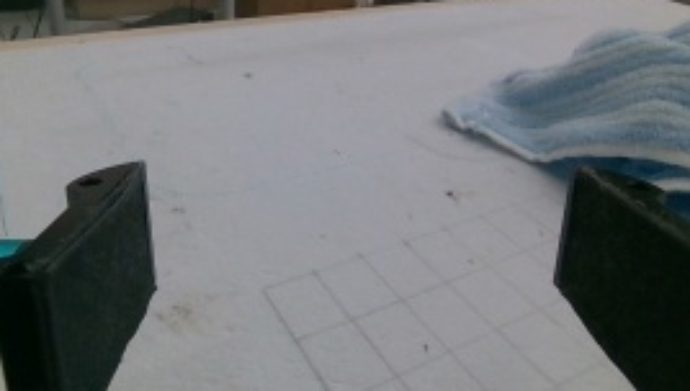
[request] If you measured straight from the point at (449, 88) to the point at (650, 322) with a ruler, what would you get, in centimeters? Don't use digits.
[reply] Twenty-eight centimetres
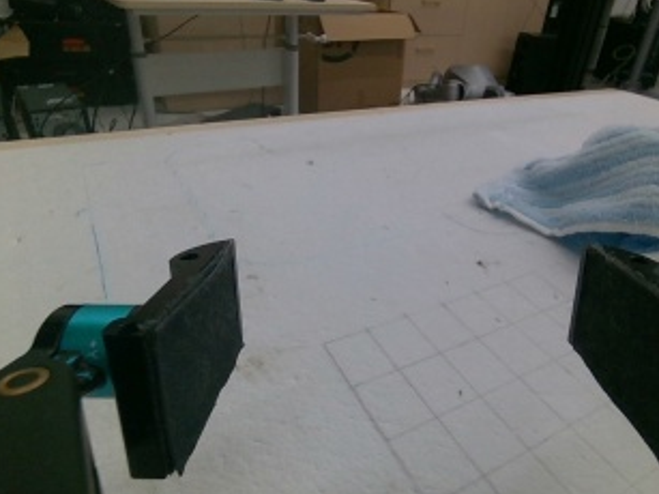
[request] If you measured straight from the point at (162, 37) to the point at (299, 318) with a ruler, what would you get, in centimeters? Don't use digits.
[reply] Two hundred five centimetres
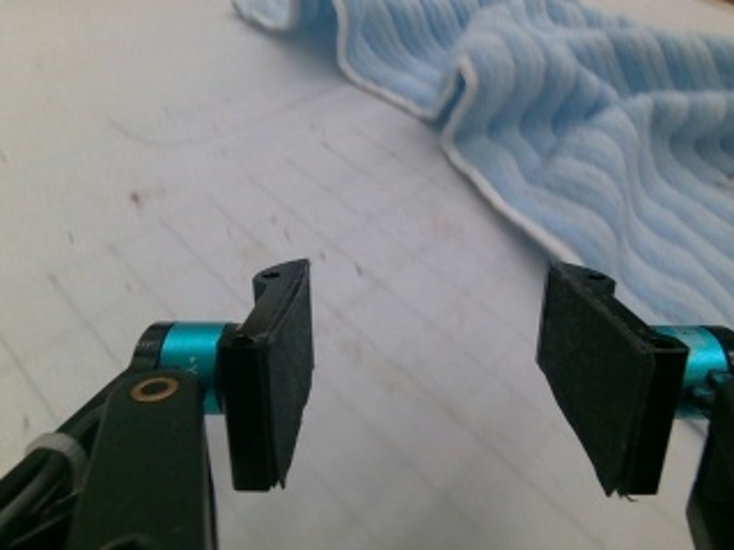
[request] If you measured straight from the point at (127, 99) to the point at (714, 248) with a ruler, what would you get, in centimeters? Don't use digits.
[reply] Twenty-six centimetres
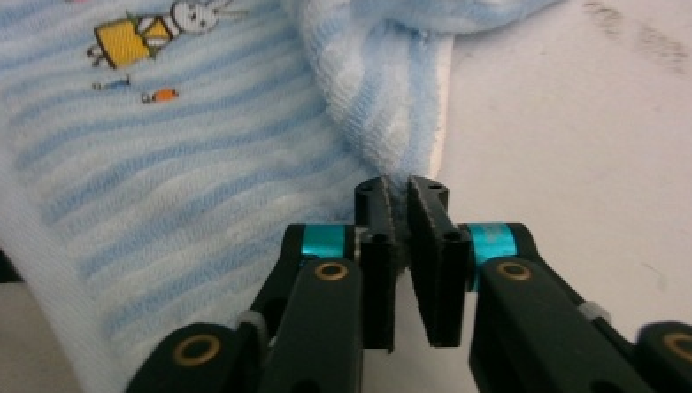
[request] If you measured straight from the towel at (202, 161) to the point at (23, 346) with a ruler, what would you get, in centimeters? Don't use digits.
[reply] Seven centimetres
